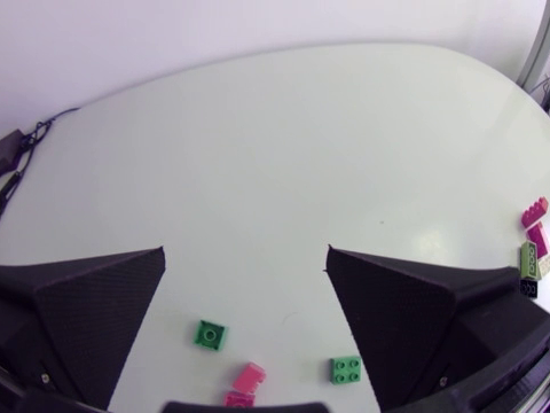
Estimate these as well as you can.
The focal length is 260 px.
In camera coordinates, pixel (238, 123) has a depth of 44.2 centimeters.
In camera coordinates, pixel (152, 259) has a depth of 9.5 centimeters.
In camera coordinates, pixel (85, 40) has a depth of 38.0 centimeters.
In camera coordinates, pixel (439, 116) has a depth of 44.0 centimeters.
